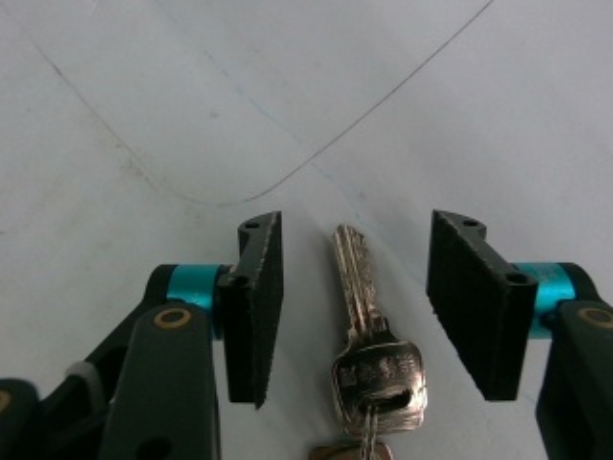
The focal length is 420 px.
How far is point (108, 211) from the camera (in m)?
0.120
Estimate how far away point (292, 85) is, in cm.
12.4
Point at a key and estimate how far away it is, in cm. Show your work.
Location: (378, 370)
Opposite edges: (360, 234), (385, 432)
Apparent span = √((385 − 360)² + (432 − 234)²) = 200 px
Actual span ≈ 5.2 cm
Depth = focal length × actual span ÷ apparent span = 420 × 5.2 ÷ 200 = 10.9 cm
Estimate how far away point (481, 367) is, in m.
0.075
